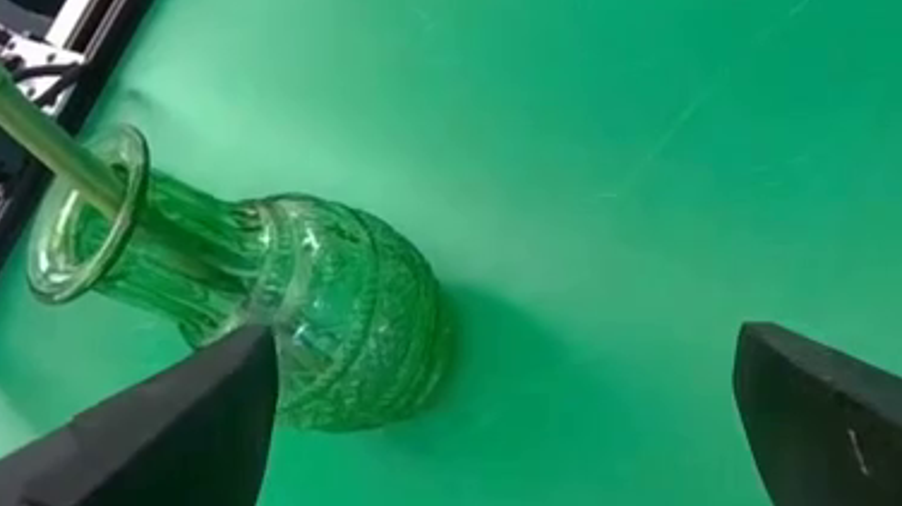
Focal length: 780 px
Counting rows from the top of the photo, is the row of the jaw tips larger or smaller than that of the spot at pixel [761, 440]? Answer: smaller
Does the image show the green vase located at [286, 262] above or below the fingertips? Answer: above
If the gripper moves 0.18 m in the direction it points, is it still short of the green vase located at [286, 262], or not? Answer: no
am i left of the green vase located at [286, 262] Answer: no
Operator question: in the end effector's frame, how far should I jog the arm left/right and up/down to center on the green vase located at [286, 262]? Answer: 0.055 m left and 0.034 m down
